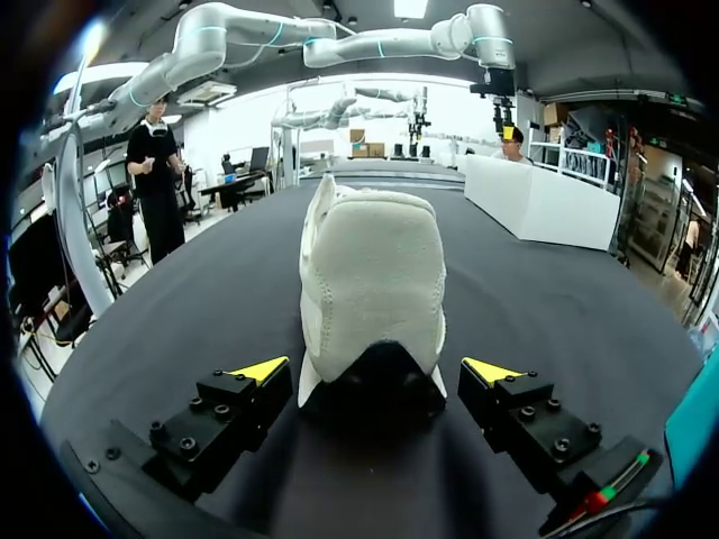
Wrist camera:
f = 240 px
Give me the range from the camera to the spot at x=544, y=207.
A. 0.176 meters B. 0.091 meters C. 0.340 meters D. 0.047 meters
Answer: C.
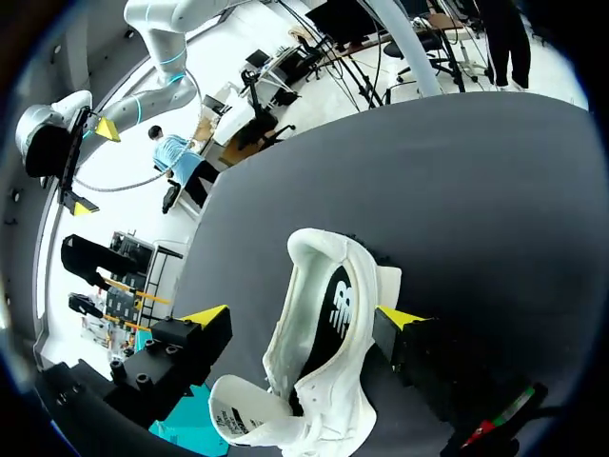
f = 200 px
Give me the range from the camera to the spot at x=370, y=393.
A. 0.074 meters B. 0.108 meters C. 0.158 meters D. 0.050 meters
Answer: C.
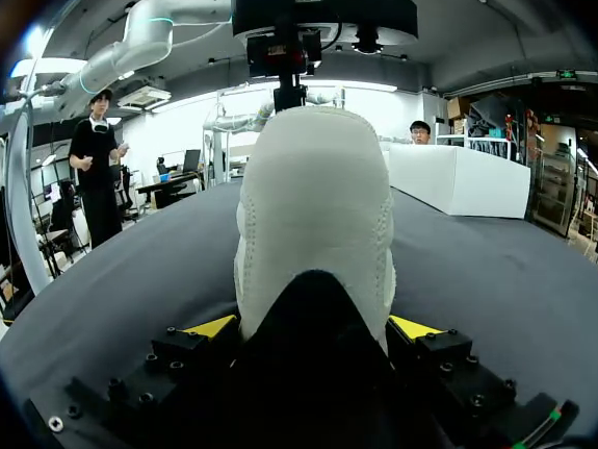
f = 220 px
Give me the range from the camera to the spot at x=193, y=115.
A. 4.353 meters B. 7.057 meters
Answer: A.
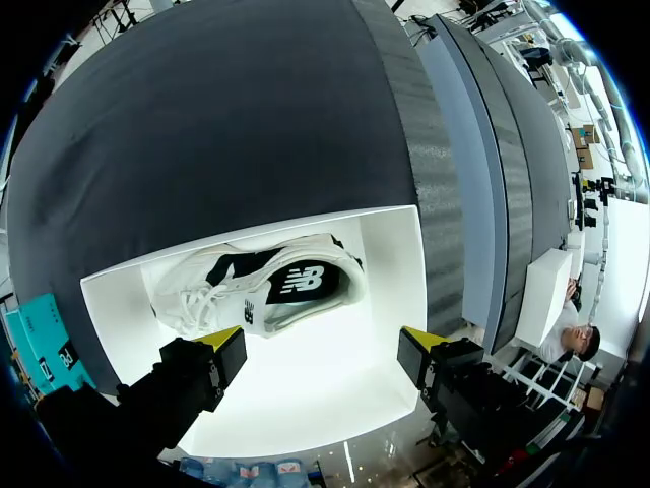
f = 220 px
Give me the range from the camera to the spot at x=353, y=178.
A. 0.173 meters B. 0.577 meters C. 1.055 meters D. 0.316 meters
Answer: D.
